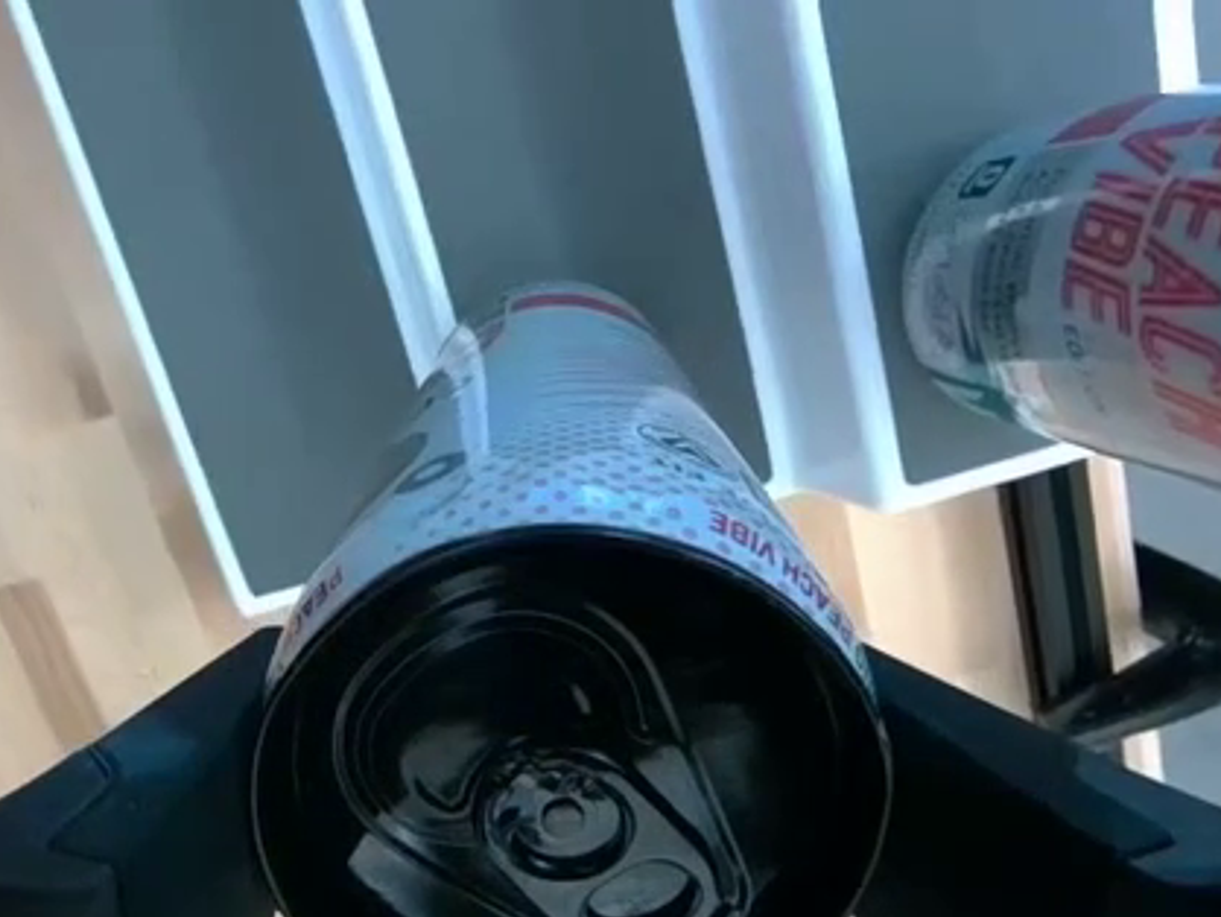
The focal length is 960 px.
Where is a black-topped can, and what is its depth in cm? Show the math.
Position in the image: (576, 769)
Edge pixels: (334, 555), (868, 869)
Apparent size = √((868 − 334)² + (869 − 555)²) = 619 px
Real size ≈ 5.5 cm
Distance from the camera = focal length × real size ÷ apparent size = 960 × 5.5 ÷ 619 = 8.5 cm
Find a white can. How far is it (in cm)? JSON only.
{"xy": [1166, 290], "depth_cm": 11.6}
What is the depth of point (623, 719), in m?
0.08
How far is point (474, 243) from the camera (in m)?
0.22
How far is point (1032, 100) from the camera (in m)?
0.18
